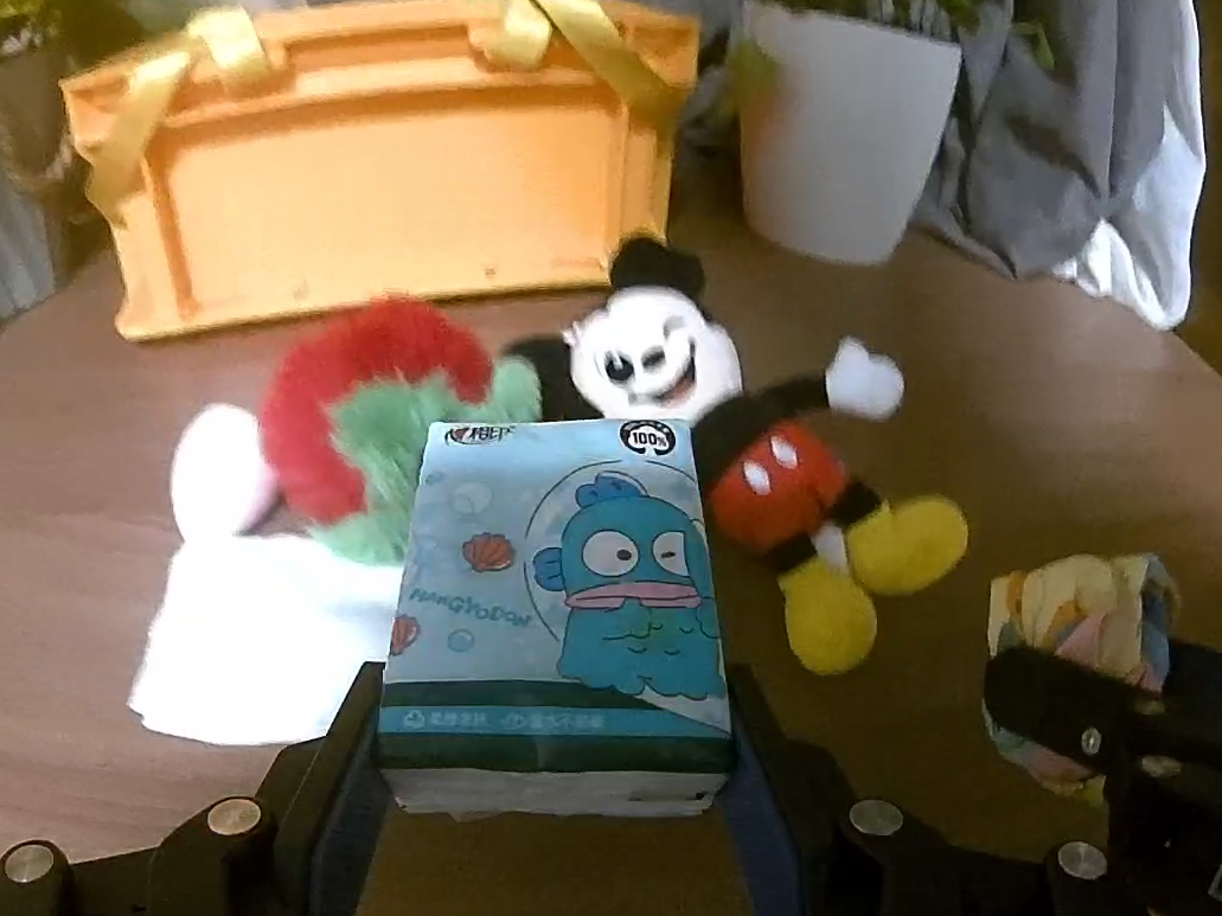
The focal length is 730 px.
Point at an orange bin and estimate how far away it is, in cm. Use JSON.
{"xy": [381, 155], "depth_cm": 29.3}
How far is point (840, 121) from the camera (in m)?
0.345
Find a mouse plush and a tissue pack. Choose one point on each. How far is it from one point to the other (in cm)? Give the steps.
Mouse plush: at (651, 353), depth ≈ 22.7 cm
Tissue pack: at (558, 670), depth ≈ 10.3 cm
Gap in the image plane ≈ 7.6 cm
Depth gap = 22.7 - 10.3 = 12.4 cm
Straight-line distance = sqrt(gap in the image plane^2 + depth gap^2) = sqrt(7.6^2 + 12.4^2) = 14.5 cm
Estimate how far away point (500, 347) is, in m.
0.317
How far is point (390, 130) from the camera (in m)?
0.284
